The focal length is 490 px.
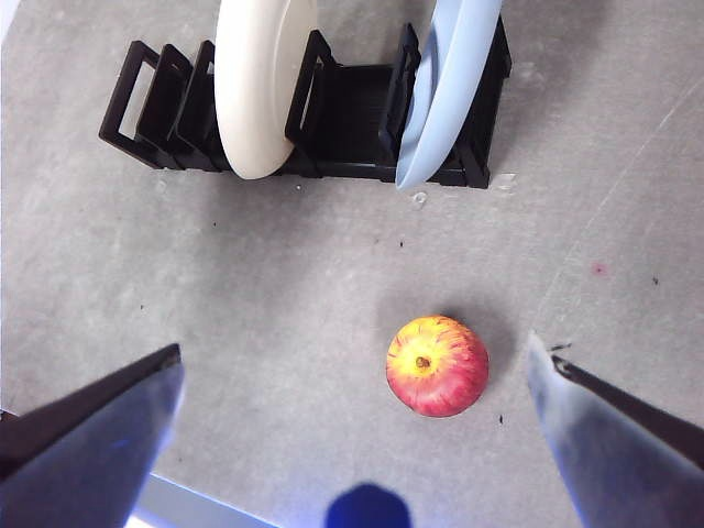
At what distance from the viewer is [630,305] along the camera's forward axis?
0.358m

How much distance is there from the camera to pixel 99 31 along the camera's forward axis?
0.720 metres

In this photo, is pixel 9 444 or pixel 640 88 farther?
pixel 640 88

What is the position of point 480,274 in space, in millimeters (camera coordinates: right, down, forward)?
(98, 10, 407)

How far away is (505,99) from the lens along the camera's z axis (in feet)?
1.438

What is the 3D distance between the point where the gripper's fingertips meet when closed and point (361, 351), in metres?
0.302

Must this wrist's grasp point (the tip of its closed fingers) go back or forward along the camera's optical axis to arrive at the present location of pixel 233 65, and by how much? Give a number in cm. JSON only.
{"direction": "forward", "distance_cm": 19.8}

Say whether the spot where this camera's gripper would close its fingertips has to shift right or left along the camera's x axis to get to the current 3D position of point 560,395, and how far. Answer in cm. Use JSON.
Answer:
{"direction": "right", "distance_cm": 3.8}

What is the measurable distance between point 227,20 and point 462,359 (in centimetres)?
27.1

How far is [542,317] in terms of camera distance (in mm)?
380

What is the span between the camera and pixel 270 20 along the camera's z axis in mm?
339

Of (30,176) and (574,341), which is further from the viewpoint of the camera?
(30,176)

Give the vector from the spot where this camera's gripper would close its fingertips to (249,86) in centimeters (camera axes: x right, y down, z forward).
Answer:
(-7.7, -14.8, 21.1)

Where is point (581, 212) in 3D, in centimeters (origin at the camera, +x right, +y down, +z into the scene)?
(17.2, -3.9, 38.8)

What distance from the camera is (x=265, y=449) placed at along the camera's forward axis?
80mm

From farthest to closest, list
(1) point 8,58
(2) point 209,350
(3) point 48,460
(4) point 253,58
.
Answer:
(1) point 8,58 > (2) point 209,350 > (4) point 253,58 > (3) point 48,460

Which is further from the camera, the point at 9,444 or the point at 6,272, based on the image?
the point at 6,272

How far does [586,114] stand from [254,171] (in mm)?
276

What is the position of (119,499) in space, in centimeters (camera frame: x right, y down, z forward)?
(-2.5, 2.5, 5.2)

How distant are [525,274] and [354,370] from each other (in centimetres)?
16.3

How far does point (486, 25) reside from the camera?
0.271 m

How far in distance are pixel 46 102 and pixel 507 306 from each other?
28.15 inches

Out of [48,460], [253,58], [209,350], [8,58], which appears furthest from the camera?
[8,58]

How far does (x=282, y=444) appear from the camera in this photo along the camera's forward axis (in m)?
0.081

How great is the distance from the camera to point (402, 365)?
35.3cm

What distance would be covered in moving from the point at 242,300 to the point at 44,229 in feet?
1.124

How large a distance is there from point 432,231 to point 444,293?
57 millimetres
